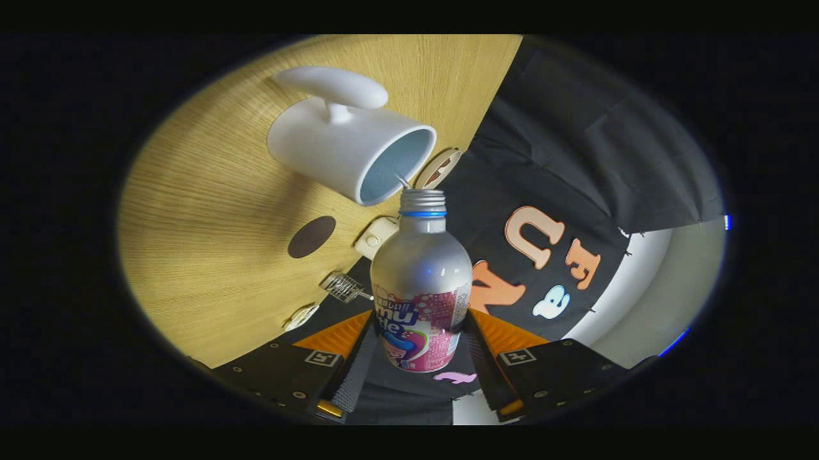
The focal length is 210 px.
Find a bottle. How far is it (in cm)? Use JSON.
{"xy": [421, 268], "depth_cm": 10.6}
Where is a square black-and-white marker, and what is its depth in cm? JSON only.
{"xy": [322, 357], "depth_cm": 6.8}
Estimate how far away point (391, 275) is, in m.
0.110
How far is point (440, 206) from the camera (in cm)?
11.5
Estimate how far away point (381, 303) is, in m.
0.118
